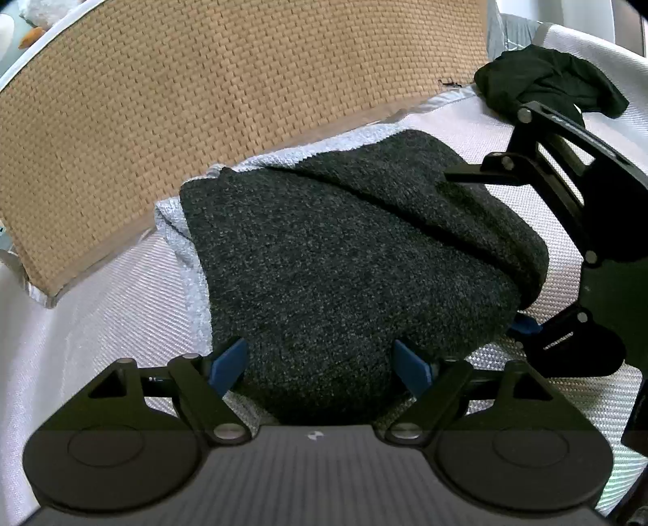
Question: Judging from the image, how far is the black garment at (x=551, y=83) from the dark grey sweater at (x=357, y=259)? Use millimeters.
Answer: 364 mm

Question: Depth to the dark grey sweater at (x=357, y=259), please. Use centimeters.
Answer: 15.5 cm

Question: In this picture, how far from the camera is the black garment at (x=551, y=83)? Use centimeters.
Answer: 24.8 cm

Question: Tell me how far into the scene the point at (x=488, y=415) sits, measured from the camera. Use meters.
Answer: 0.061 m

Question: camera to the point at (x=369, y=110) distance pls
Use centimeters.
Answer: 39.5 cm

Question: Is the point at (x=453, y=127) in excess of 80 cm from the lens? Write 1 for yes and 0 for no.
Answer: 0

